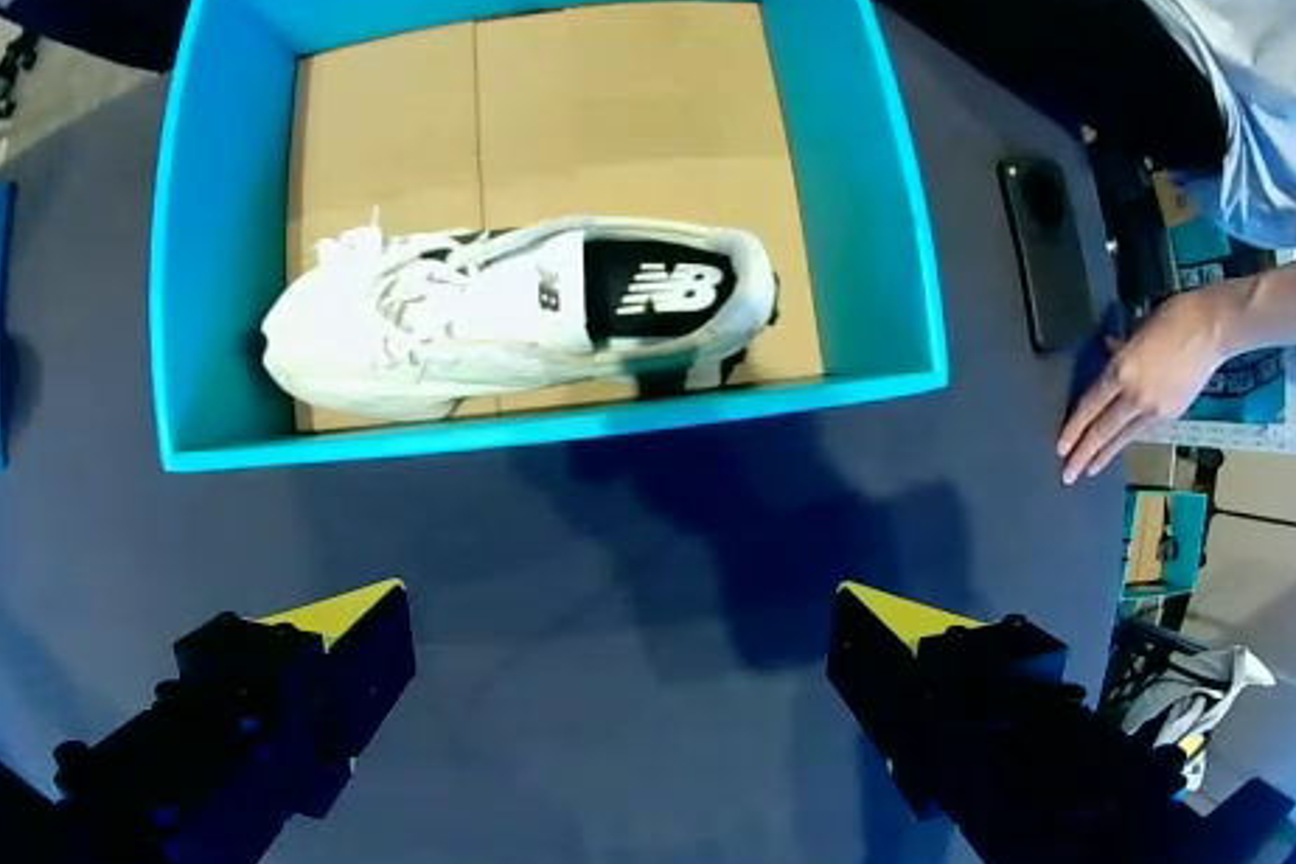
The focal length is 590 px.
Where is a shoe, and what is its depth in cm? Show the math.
Position in the image: (405, 326)
Endpoints: (515, 230), (522, 390)
Apparent size = √((522 − 515)² + (390 − 230)²) = 160 px
Actual size ≈ 7.7 cm
Distance from the camera = focal length × actual size / apparent size = 590 × 7.7 / 160 = 28.4 cm
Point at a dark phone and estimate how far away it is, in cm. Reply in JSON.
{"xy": [1047, 242], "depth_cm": 38.0}
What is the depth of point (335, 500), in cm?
36.0
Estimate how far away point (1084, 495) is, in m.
0.39
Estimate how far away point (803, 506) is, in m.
0.37
